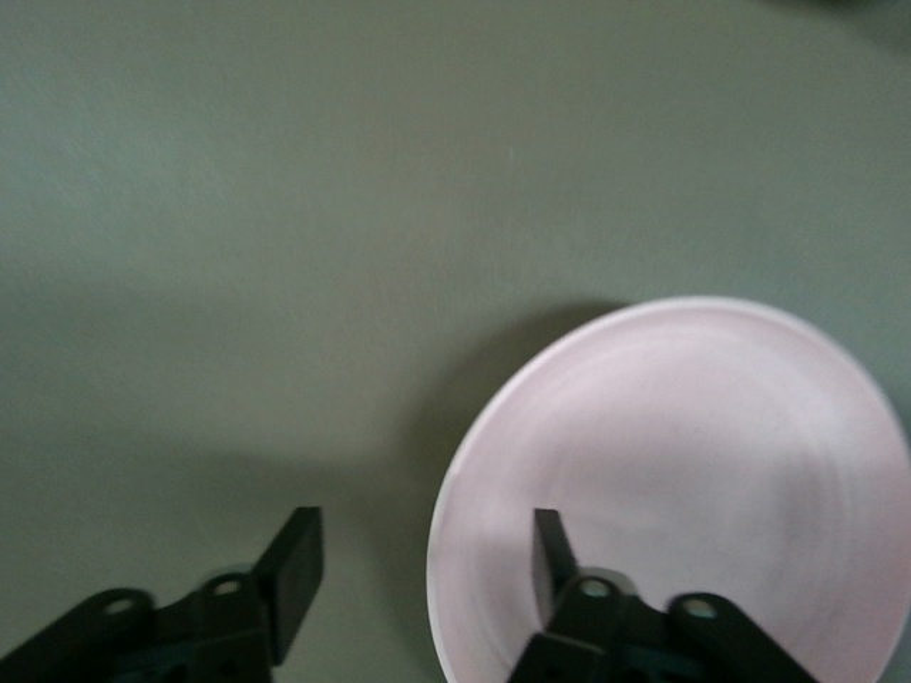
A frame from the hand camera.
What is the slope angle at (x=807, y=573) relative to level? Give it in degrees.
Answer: 30
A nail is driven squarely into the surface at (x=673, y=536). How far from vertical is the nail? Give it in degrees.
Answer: 3
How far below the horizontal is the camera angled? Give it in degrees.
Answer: 82
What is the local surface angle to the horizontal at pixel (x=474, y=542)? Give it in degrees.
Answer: 27
